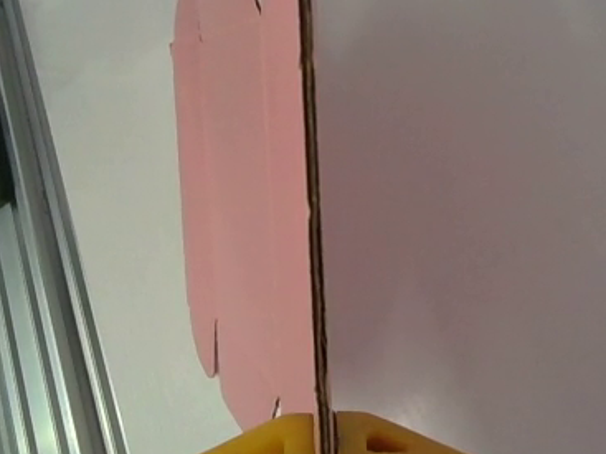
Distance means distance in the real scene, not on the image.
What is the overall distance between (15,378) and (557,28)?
385mm

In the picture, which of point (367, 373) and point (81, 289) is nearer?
point (367, 373)

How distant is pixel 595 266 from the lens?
256 mm

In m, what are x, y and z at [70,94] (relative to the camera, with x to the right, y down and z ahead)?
(-0.161, -0.092, 0.448)

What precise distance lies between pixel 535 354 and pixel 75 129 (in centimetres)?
32.8

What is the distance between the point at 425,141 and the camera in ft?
0.991

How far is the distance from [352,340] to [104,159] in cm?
21.3

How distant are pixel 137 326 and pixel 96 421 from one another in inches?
2.55

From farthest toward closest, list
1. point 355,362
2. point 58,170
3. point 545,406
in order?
point 58,170
point 355,362
point 545,406

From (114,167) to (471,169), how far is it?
0.233 meters

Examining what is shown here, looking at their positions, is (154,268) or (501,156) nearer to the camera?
(501,156)

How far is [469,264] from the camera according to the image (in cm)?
28.3

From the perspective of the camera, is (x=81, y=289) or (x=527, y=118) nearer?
(x=527, y=118)

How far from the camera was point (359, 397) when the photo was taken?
0.303m

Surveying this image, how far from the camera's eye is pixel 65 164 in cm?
44.2

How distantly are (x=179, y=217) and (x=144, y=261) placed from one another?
0.037 m

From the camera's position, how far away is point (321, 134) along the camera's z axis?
335 mm

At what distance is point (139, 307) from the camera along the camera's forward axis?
386 millimetres

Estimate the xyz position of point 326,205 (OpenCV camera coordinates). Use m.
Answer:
(0.012, -0.011, 0.327)

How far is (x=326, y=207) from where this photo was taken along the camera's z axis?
1.071 feet

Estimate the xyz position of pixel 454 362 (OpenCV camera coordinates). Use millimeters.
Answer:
(66, 59, 281)

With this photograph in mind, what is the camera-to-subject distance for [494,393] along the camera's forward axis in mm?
271

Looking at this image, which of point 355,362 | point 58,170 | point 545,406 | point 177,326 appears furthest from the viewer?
point 58,170
